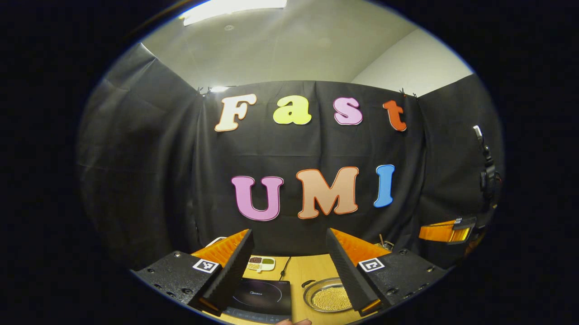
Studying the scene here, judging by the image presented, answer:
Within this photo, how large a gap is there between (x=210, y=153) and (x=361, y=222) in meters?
1.04

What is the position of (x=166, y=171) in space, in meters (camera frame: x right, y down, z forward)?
(-0.687, 0.041, 0.585)

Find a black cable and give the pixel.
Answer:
(283, 271)

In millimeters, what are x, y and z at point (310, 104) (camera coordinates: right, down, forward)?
(131, -424, 823)

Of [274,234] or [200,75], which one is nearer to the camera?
[274,234]

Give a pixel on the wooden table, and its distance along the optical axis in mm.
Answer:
[312, 270], 558 mm

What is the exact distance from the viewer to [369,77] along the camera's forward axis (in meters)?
1.34

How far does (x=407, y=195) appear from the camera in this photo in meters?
0.67

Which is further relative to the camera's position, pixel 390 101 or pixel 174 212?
pixel 390 101

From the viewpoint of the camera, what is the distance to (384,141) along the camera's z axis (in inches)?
28.40

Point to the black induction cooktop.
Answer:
(262,295)

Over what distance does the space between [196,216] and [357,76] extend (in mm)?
2814

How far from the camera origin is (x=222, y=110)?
888mm

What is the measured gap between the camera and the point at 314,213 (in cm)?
72.7

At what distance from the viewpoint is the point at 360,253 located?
0.08 m

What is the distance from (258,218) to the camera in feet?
2.48

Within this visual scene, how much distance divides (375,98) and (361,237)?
105.6cm

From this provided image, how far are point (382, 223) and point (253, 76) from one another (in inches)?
104.08

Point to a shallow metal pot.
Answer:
(329, 295)

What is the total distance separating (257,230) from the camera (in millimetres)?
753

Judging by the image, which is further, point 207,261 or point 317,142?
point 317,142
